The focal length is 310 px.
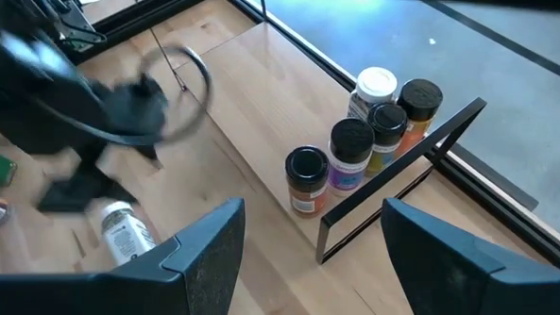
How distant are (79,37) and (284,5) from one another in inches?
63.10

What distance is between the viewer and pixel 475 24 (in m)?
1.721

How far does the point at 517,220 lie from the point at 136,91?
0.487 meters

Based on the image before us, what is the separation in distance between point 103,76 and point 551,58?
201.6 cm

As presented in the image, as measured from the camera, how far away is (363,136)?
31.1 centimetres

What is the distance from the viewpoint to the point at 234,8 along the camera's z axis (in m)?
0.690

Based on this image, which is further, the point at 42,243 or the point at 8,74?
the point at 42,243

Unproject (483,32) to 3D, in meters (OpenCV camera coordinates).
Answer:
(1.146, -0.704, 1.680)

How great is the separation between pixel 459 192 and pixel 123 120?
437 mm

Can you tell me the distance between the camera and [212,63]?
54.1cm

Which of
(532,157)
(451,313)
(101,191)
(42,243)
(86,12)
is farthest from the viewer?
(532,157)

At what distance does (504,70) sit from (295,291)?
67.98 inches

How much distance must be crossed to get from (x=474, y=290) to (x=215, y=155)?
46.3cm

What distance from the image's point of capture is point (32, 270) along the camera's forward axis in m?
0.430

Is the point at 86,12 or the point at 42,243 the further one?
the point at 86,12

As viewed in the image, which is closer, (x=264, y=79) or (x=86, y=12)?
(x=264, y=79)

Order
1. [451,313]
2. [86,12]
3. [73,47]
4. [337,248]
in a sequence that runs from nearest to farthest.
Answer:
[451,313]
[337,248]
[73,47]
[86,12]

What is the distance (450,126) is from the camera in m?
0.280

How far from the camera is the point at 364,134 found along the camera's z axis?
1.023 ft

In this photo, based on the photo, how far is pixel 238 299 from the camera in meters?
0.389

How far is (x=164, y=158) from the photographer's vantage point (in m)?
0.505

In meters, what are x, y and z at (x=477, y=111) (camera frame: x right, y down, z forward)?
(0.192, -0.044, 0.291)

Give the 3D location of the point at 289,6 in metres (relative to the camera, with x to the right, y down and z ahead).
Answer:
(0.062, -0.982, 1.976)
